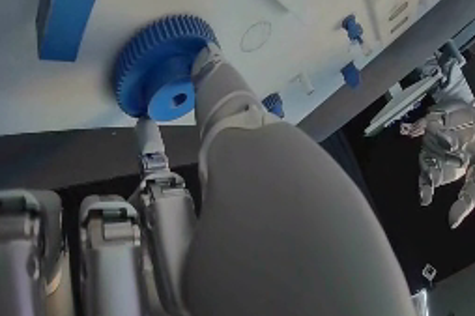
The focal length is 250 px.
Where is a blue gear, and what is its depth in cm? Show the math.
Pixel: (159, 66)
Edges: (142, 116), (178, 16)
Apparent size = √((178 − 142)² + (116 − 16)²) = 106 px
Physical size ≈ 4.9 cm
Distance = focal length × physical size ÷ apparent size = 250 × 4.9 ÷ 106 = 11.6 cm
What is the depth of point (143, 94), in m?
0.122
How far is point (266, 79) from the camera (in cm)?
20.8
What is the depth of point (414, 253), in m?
2.029
